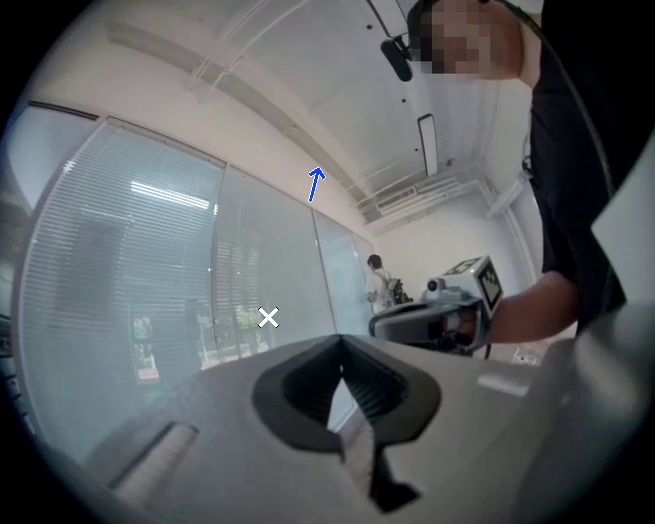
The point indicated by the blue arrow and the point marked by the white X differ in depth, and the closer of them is the point marked by the white X.
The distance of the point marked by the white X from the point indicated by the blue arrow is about 238 centimeters.
